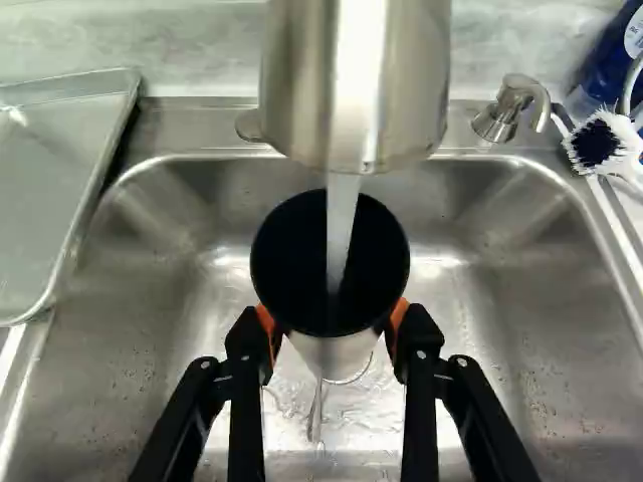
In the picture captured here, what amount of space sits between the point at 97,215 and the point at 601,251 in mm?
529

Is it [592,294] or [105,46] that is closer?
[592,294]

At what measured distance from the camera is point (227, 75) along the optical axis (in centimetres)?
31.8

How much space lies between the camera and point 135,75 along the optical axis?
0.307 metres

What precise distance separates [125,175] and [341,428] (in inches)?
17.14

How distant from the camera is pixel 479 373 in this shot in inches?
4.46

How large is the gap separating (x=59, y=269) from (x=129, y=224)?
0.315 feet

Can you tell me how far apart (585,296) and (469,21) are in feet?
1.114

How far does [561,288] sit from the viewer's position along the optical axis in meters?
0.284

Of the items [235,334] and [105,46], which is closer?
[235,334]

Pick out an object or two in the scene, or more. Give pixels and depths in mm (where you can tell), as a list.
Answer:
- white brush (603, 146): 247 mm
- sink (502, 300): 371 mm
- faucet (291, 74)
- soap pump (509, 109): 270 mm
- dark cup (285, 262)

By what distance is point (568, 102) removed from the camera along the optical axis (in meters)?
0.330

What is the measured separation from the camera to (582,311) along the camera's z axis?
0.260 metres

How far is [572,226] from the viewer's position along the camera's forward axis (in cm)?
27.0

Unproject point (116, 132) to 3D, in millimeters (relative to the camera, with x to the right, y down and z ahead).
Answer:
(-250, -140, 274)

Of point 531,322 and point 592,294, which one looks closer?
point 592,294

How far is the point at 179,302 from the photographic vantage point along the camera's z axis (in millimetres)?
374

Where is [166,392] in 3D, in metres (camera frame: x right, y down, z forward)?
(-0.232, 0.199, 0.335)
